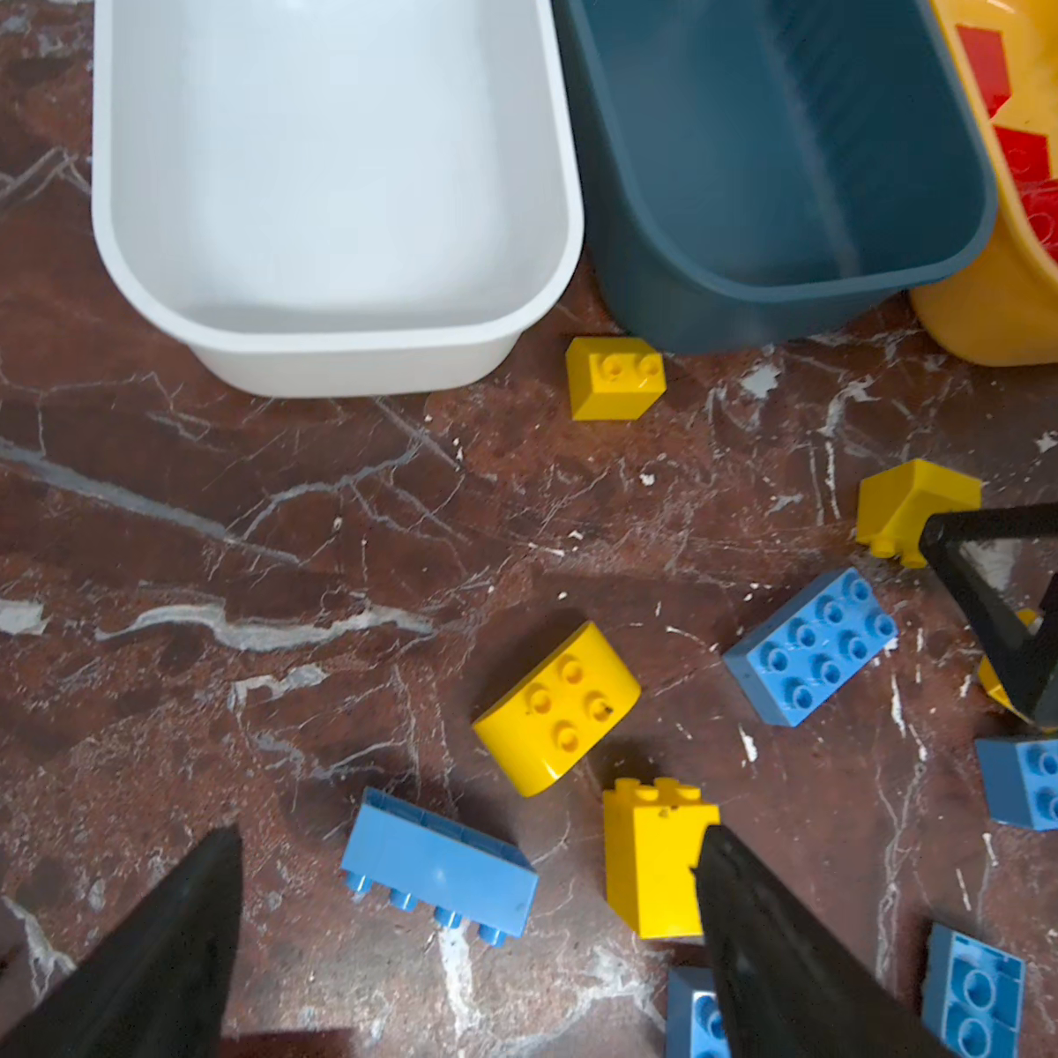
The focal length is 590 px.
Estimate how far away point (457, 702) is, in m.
0.237
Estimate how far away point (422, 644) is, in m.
0.240
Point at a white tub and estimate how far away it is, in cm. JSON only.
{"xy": [339, 200], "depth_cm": 27.2}
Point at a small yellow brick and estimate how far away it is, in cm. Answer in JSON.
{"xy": [661, 817], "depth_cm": 20.8}
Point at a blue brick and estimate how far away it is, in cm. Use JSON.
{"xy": [826, 633], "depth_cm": 24.4}
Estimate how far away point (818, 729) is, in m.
0.255
